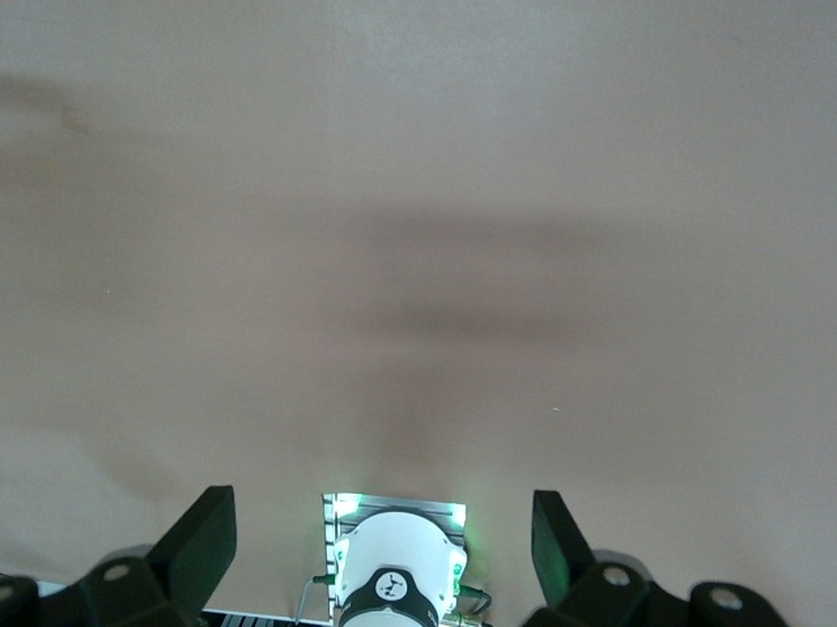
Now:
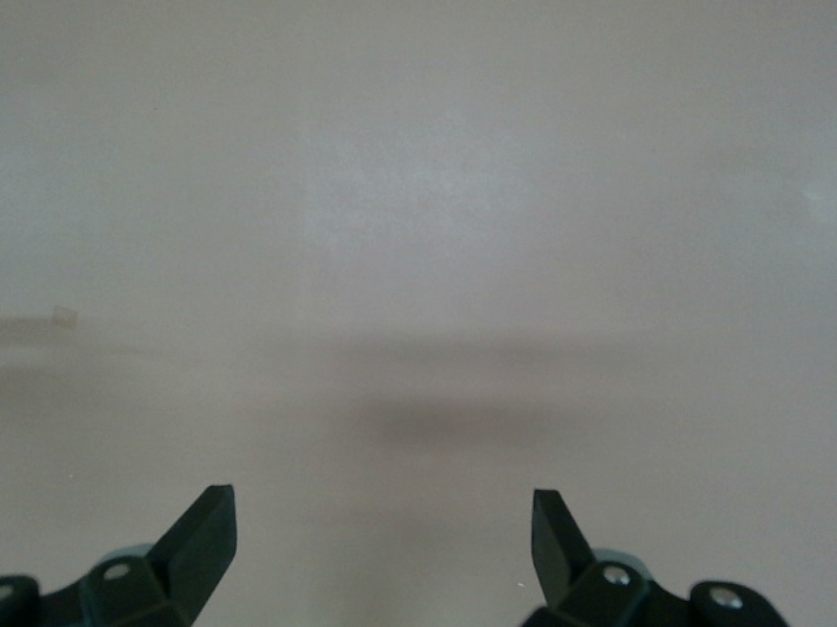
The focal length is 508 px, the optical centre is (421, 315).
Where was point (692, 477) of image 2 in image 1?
[750, 307]
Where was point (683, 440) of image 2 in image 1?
[748, 268]
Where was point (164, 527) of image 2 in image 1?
[203, 342]
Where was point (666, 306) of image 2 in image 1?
[758, 109]
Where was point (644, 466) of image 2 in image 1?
[700, 295]
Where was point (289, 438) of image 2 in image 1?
[323, 255]
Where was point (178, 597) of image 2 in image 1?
on the gripper
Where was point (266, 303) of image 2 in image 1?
[293, 102]
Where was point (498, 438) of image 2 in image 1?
[546, 259]
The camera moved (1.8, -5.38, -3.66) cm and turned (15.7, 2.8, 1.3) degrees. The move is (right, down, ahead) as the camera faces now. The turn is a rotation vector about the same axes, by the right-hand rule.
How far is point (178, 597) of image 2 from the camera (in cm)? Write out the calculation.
Same point in image 1: it moves with the camera, so can't triangulate
Depth by eye ≈ 11.7 cm
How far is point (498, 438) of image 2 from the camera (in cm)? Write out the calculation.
Same point in image 1: (546, 259)
Lens distortion: small
With the camera's turn undone = (546, 259) rotated by (-15.7, -2.8, -1.3) degrees = (521, 396)
Disparity in y = 396 − 438 = -42 px
Pixels from centre = 396 − 315 = 81 px
Depth = (focal length × move down − pixels from centre × move ahead) ÷ disparity = (508 × (-5.38) − 81 × (-3.66)) ÷ (-42) = (-2733.04 − (-296.46)) ÷ (-42) = -2436.58 ÷ (-42) = 58.0 cm
